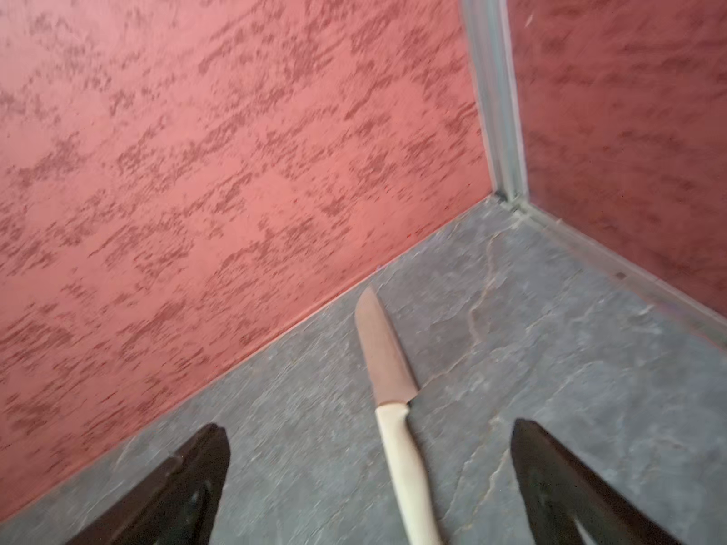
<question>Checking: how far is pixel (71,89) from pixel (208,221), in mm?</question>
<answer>165 mm</answer>
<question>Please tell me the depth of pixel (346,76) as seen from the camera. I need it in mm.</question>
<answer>361 mm</answer>
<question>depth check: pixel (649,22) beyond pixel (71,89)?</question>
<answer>no</answer>
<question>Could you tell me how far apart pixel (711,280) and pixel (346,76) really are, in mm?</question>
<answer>407 mm</answer>
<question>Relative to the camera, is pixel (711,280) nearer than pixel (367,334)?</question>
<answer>yes</answer>
